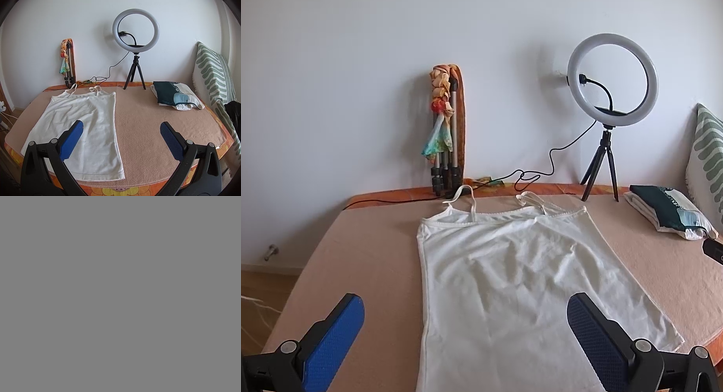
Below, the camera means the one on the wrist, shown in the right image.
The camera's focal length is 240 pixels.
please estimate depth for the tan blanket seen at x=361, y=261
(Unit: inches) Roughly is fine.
15

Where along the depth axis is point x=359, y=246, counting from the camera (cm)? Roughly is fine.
43

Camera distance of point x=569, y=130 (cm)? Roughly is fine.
66

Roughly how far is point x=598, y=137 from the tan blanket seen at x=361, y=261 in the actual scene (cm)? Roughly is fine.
72

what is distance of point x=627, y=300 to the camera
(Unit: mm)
307

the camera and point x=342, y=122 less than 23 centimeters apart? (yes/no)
no

